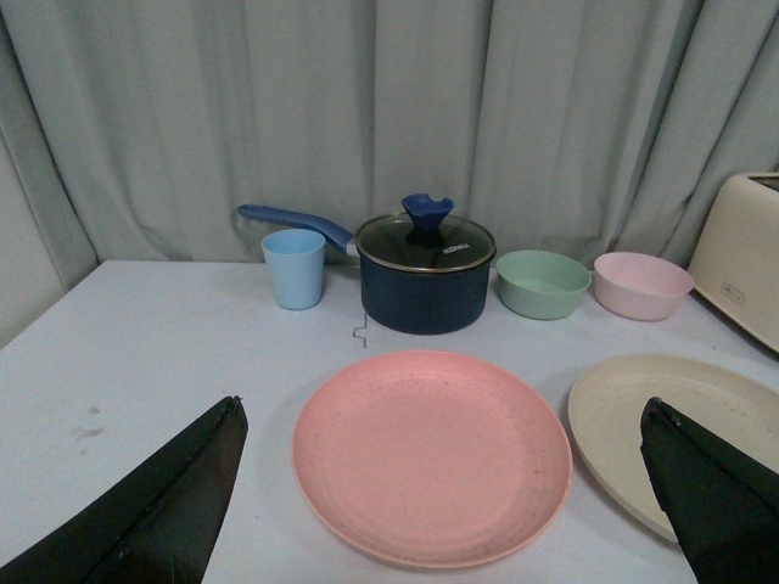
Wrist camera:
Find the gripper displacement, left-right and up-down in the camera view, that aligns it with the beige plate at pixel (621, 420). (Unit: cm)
right: 20.7, down: 25.2

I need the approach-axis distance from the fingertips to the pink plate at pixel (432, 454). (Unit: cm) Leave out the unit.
21.8

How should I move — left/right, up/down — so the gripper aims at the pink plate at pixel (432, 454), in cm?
right: 2.9, down: 25.6

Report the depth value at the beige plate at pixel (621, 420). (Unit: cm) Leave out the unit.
44.8

